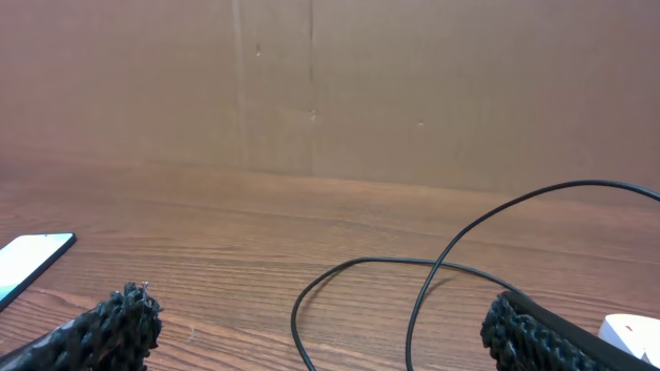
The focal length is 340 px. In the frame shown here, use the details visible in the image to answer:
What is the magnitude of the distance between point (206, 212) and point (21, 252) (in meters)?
0.22

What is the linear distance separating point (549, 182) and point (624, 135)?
0.12 metres

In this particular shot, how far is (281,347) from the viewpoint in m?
0.31

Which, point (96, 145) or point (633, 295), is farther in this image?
point (96, 145)

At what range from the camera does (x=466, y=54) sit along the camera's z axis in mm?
526

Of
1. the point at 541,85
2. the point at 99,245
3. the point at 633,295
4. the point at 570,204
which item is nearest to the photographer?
the point at 633,295

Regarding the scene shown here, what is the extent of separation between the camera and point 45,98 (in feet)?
2.42

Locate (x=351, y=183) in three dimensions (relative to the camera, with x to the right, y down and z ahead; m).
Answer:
(0.039, -0.004, 0.625)

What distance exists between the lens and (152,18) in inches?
24.21

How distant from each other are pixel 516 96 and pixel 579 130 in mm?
113

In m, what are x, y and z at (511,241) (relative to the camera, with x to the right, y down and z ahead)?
(0.244, 0.075, 0.458)

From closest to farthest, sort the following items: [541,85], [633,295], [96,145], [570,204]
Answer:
[633,295]
[541,85]
[570,204]
[96,145]

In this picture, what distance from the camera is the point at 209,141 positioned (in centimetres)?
68.6

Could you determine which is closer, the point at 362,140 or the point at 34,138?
the point at 362,140

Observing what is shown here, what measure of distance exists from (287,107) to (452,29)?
301 mm

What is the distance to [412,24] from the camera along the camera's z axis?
20.73 inches

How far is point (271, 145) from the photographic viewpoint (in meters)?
0.66

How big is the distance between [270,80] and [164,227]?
0.31 meters

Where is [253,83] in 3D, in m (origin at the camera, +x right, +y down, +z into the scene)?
(-0.139, -0.186, 0.620)

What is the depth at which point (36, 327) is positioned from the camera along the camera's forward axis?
324mm

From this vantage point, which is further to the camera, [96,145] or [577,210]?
[96,145]

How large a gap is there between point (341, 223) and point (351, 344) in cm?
21.1

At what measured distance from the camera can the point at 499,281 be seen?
0.38 meters
